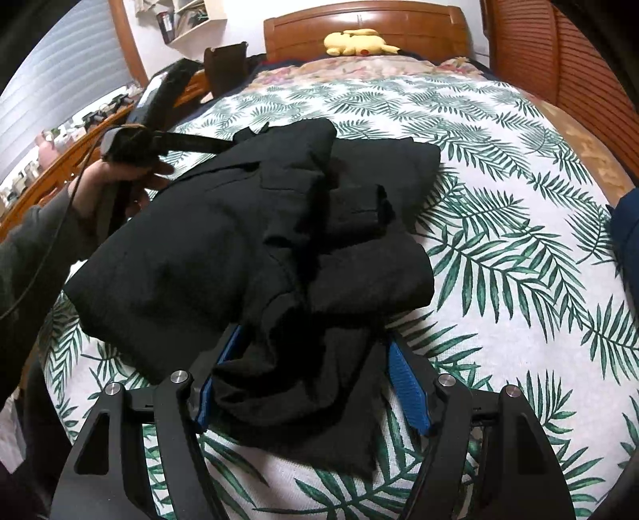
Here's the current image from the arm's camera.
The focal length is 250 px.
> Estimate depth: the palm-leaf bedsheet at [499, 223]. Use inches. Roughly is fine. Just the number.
7
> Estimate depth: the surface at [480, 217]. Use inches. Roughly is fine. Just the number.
7
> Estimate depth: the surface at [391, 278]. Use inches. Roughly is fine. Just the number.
4
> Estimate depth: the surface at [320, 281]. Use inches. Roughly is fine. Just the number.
4
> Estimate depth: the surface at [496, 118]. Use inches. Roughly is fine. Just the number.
11
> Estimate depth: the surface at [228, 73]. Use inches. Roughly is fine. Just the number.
43
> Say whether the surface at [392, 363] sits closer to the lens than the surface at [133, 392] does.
no
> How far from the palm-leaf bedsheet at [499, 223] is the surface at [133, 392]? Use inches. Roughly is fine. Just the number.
11
